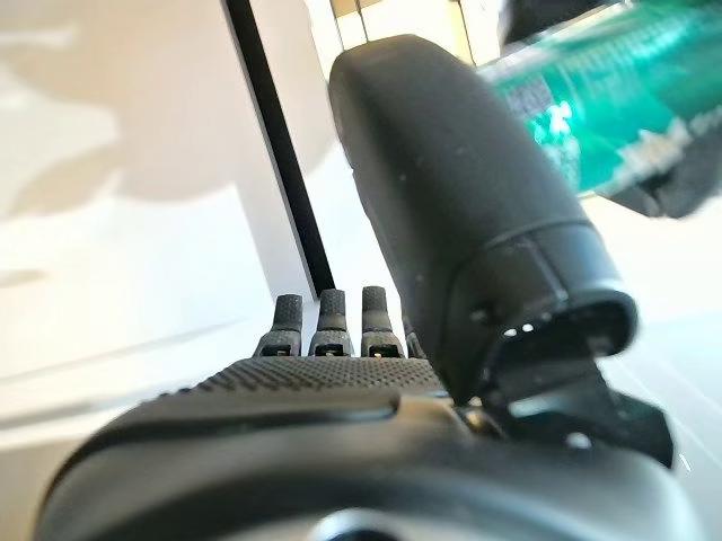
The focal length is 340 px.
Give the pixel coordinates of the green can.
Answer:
[563, 102]

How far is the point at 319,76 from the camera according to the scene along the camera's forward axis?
0.885 ft

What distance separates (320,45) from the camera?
0.879 feet

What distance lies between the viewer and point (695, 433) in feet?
1.070

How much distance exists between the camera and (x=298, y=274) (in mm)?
307

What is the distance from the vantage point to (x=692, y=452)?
0.330 metres
